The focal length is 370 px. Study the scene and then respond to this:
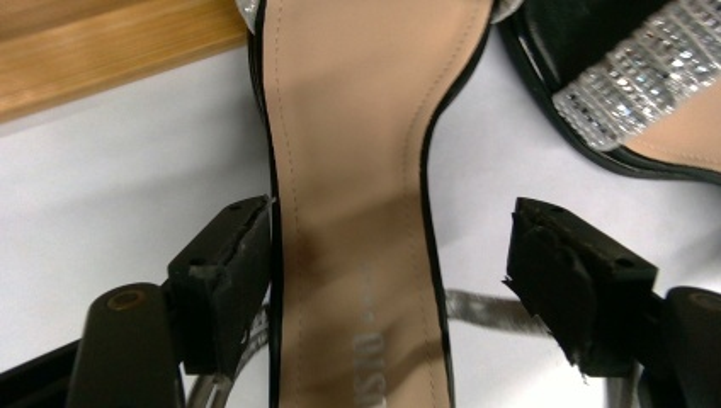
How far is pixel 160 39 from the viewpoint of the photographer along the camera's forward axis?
0.13 m

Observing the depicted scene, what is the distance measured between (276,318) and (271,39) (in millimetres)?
86

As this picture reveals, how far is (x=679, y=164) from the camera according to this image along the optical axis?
15.8cm

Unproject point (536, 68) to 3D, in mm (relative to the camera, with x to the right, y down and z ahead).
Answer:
(70, -54, 146)

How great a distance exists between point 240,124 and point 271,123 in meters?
0.03

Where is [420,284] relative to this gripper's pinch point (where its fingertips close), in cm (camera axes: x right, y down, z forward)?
(0.9, 1.8, 0.2)

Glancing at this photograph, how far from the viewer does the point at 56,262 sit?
132mm

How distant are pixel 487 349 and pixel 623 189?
0.10 meters

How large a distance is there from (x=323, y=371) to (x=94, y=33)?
13.4 cm

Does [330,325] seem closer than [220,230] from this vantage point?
No

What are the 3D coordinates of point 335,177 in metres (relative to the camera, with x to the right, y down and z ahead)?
(-0.008, -0.009, 0.119)

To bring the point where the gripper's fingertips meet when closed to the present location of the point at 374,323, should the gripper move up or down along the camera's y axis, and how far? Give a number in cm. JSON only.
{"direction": "down", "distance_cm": 2.9}

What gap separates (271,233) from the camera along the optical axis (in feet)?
0.31

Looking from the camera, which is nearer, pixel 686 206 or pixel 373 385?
pixel 373 385

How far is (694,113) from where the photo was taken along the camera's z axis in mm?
160

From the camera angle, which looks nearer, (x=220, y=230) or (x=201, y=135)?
(x=220, y=230)

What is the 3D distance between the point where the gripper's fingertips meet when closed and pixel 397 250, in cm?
0.8

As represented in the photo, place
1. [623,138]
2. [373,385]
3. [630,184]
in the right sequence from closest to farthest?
[373,385] < [623,138] < [630,184]

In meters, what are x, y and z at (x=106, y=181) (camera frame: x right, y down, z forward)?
(-0.093, -0.009, 0.134)

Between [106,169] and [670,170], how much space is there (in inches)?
8.99

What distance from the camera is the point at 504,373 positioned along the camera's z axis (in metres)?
0.17

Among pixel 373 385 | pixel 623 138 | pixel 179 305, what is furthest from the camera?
pixel 623 138

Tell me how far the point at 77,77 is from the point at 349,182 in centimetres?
9.8

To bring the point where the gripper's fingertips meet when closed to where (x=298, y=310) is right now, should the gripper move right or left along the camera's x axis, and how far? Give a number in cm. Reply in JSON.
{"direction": "left", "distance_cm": 2.7}

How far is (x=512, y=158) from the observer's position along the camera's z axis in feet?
0.54

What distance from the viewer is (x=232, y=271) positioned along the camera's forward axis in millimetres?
73

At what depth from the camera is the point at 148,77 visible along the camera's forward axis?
136 millimetres
